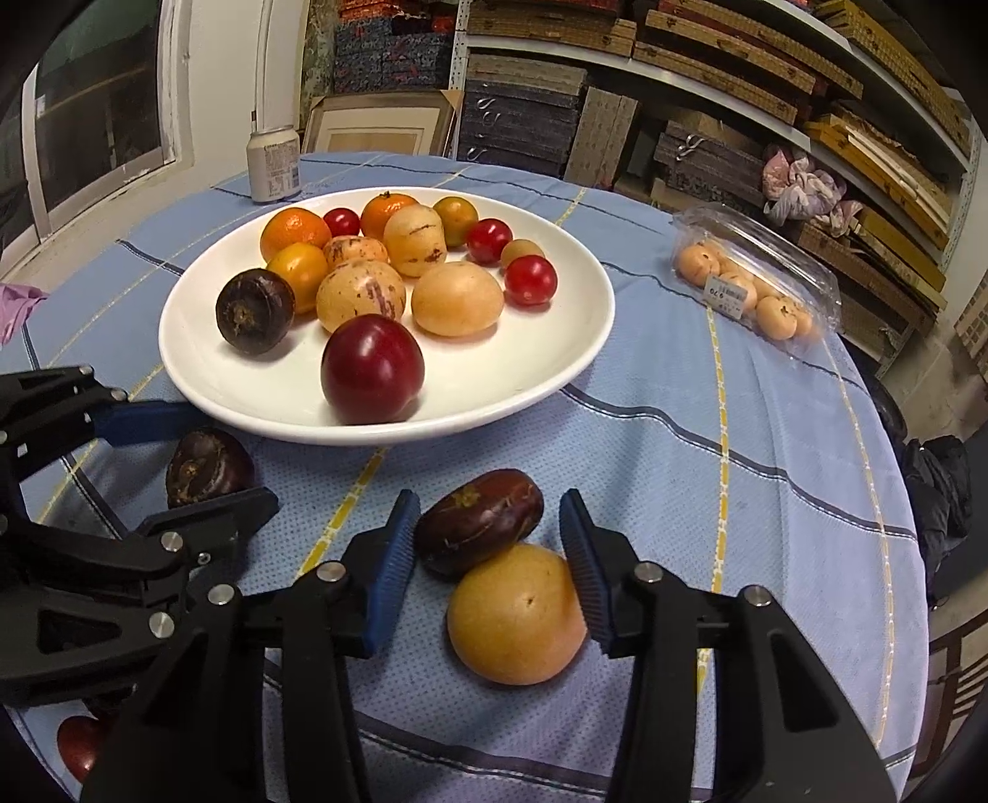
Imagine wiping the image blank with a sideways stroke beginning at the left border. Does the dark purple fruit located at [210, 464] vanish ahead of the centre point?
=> yes
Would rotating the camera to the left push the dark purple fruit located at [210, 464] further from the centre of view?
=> no
